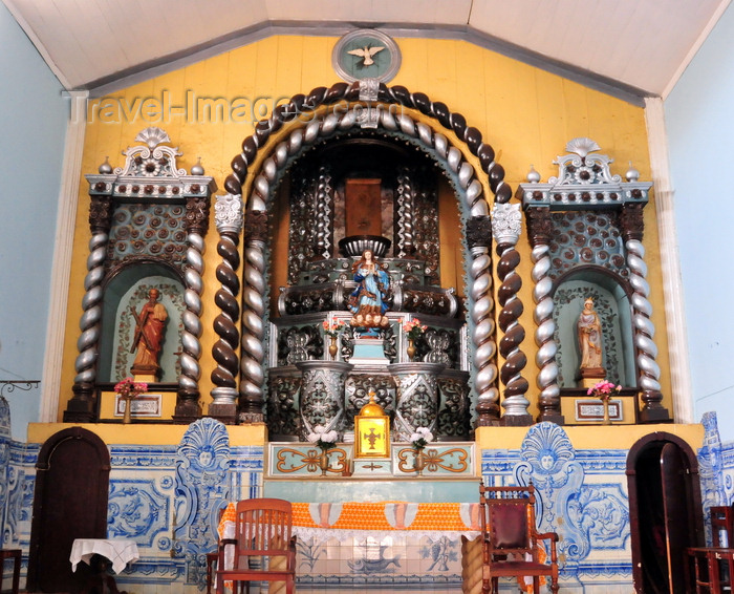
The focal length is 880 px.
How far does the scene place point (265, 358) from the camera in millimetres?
11023

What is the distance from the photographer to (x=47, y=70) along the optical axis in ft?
33.6

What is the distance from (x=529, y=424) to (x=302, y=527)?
333 cm

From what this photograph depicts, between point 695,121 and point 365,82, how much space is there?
4.00 m

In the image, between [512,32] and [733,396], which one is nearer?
[733,396]

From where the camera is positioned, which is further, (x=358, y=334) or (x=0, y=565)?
(x=358, y=334)

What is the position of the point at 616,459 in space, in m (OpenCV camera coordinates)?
(2.74, 1.78, 9.67)

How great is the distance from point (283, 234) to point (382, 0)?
3.52 m

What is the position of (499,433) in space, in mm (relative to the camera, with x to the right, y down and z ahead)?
(1476, 1523, 9797)

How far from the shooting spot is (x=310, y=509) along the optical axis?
25.6ft

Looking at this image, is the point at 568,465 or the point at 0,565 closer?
the point at 0,565

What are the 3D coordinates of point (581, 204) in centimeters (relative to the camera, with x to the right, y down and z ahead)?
(261, -113, 1070)

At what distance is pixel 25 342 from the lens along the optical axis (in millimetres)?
9578

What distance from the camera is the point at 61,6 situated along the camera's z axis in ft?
31.4

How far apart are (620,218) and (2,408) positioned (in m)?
7.39

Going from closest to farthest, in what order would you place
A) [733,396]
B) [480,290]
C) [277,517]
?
[277,517], [733,396], [480,290]

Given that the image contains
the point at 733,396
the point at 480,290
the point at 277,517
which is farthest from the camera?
the point at 480,290

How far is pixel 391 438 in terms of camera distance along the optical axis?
10.5 m

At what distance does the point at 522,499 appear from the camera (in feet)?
24.5

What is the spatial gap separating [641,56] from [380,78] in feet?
10.6

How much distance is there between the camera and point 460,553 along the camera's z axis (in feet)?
30.7

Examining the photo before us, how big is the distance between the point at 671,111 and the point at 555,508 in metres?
5.04

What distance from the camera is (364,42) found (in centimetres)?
1155
